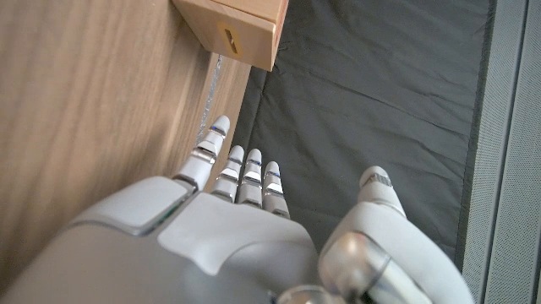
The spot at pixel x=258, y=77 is 2.4 cm above the tabletop.
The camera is 10.7 cm above the tabletop.
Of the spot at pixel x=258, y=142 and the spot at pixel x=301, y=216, the spot at pixel x=301, y=216 is higher.
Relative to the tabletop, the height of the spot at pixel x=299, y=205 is 24.2 cm.
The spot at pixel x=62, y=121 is 0.0 cm above the tabletop.
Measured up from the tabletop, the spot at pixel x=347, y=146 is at 35.5 cm.
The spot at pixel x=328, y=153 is 29.7 cm above the tabletop.
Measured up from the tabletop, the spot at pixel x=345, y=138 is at 34.2 cm.
